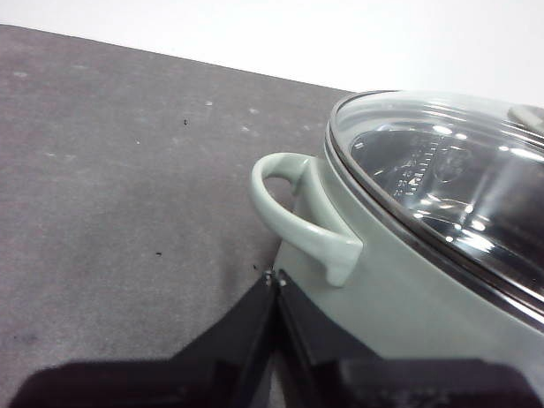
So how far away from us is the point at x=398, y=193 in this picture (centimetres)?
29.8 centimetres
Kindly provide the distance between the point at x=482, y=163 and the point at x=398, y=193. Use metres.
0.068 metres
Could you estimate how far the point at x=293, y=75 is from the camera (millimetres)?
770 millimetres
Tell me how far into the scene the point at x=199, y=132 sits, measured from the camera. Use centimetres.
48.6 centimetres
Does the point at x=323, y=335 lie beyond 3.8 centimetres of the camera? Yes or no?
Yes
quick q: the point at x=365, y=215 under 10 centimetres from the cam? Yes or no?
No
